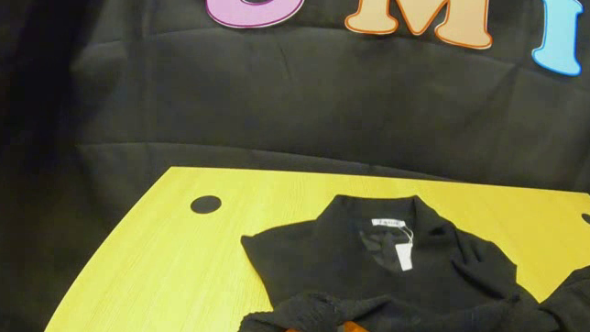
(1) How far away does the spot at (x=252, y=122) sit from the point where this was shot?
Solution: The estimated depth of the spot at (x=252, y=122) from the camera is 65.3 cm.
(2) How far away does the black knit button-front garment at (x=387, y=269) sit from the point where this was shot?
Solution: The estimated depth of the black knit button-front garment at (x=387, y=269) from the camera is 31.3 cm.
(3) How far away does the spot at (x=148, y=52) sit from the point where this was shot?
Solution: The estimated depth of the spot at (x=148, y=52) from the camera is 60.3 cm.
(4) How far away does the yellow wood-grain tabletop at (x=131, y=305) sit from the point where this was shot?
Solution: The estimated depth of the yellow wood-grain tabletop at (x=131, y=305) from the camera is 25.8 cm.
(5) How far away does the spot at (x=506, y=261) sit from the point where this was shot?
Solution: The estimated depth of the spot at (x=506, y=261) from the camera is 29.3 cm.
(6) How far away does the spot at (x=494, y=101) sit from the point where this was shot?
Solution: The estimated depth of the spot at (x=494, y=101) from the camera is 53.2 cm.
(7) Please identify which of the spot at (x=529, y=137) and the spot at (x=260, y=310) is nearest the camera.
Solution: In the comparison between the spot at (x=529, y=137) and the spot at (x=260, y=310), the closer to the camera is the spot at (x=260, y=310).
